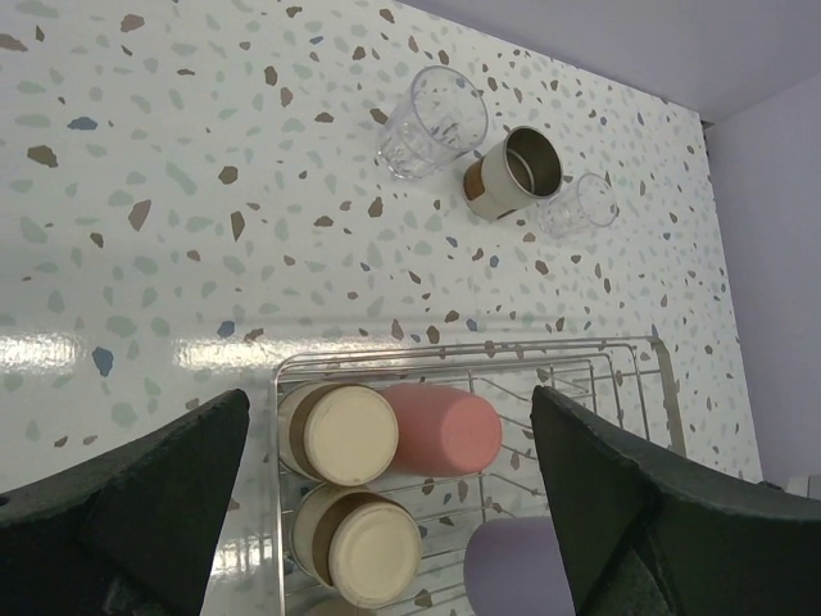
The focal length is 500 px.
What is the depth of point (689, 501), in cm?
6.7
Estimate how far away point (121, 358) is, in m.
0.367
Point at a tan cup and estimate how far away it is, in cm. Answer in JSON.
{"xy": [526, 172], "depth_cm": 55.2}
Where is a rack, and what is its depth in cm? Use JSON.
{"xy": [620, 377], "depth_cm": 62.8}
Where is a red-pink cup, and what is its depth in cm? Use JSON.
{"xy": [449, 426], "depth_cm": 33.8}
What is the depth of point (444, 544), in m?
0.468
